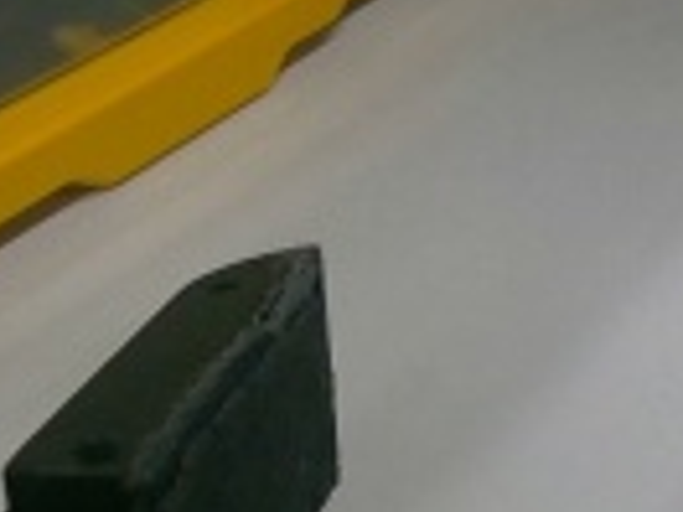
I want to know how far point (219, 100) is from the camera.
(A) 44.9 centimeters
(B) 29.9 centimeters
(B) 29.9 centimeters
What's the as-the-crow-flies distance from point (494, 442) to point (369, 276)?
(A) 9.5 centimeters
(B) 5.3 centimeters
(B) 5.3 centimeters
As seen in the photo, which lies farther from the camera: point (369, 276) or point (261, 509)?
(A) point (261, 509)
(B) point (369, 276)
(B) point (369, 276)
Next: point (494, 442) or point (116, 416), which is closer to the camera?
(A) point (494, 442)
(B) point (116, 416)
(B) point (116, 416)
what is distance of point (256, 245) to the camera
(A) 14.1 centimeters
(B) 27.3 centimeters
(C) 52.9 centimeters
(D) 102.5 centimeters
(B) 27.3 centimeters
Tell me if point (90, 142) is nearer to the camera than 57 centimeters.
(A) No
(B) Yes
(B) Yes
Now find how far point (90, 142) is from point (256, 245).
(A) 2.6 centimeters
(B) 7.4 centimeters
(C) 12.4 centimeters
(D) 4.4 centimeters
(D) 4.4 centimeters
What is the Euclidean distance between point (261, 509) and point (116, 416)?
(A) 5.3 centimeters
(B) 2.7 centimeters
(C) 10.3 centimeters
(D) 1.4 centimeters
(D) 1.4 centimeters
